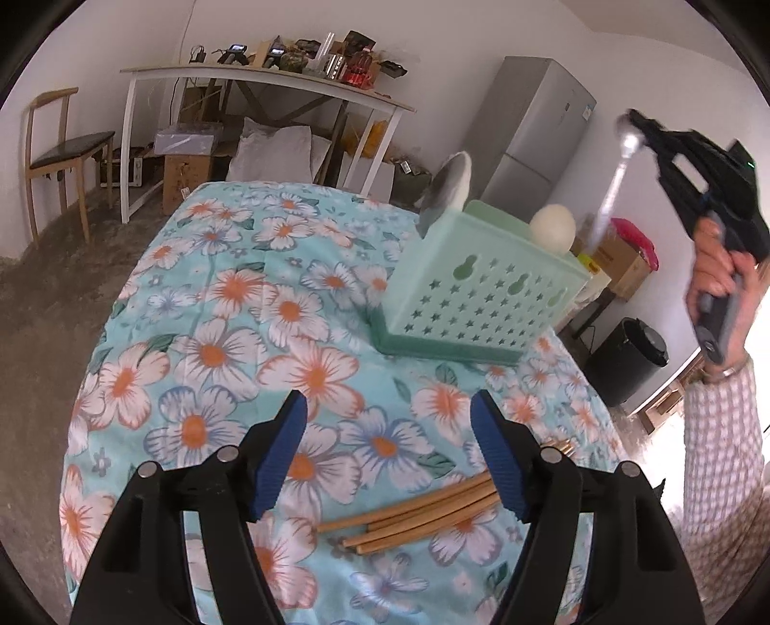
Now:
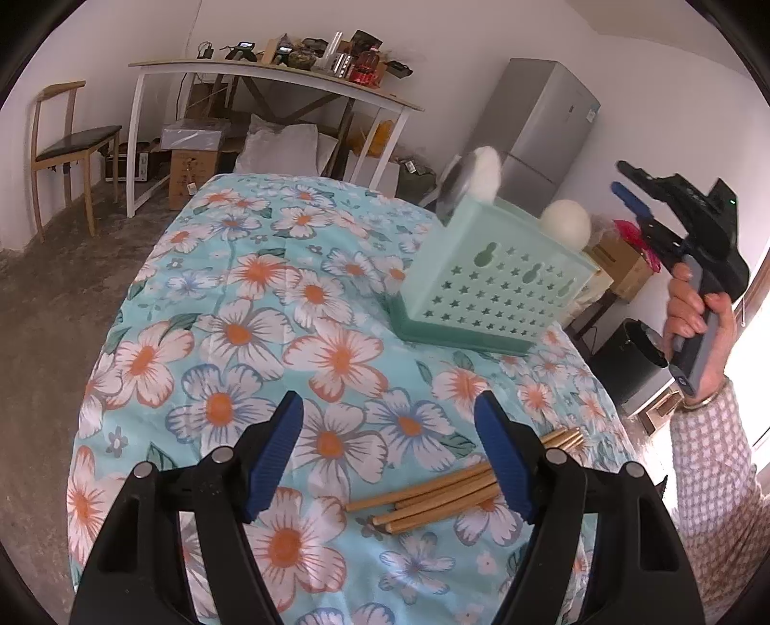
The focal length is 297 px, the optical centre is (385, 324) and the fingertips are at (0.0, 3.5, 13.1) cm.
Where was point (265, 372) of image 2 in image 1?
[240, 393]
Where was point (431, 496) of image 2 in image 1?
[407, 517]
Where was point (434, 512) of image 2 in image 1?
[408, 533]
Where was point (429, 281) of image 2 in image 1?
[407, 295]
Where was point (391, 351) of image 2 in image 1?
[366, 369]
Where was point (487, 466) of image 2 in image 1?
[466, 484]
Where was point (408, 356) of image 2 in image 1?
[385, 374]
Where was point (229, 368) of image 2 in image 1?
[204, 390]
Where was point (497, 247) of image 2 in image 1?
[478, 260]
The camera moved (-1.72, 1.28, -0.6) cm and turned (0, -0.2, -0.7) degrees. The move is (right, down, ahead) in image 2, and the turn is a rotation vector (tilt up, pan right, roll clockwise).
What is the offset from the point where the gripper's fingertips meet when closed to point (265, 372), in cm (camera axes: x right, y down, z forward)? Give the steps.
Match in image 1: (240, 393)
Lens distortion: too large to triangulate
Depth by eye: about 17.5 cm
Right of the camera: about -7.5 cm
Down from the camera: about 3.0 cm
From the fingertips = (right, down, depth) - fingertips = (-7.5, 3.0, 17.5) - (0.0, 3.5, 13.1) = (-7.5, -0.5, 4.4) cm
Between the fingers? no
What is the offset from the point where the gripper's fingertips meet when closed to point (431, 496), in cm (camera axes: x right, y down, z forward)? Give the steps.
Match in image 1: (407, 517)
Lens distortion: too large to triangulate
Depth by eye: about 15.8 cm
Right of the camera: about 2.9 cm
Down from the camera: about 10.5 cm
From the fingertips = (right, down, depth) - fingertips = (2.9, 10.5, 15.8) - (0.0, 3.5, 13.1) = (2.9, 7.0, 2.7) cm
Between the fingers? no
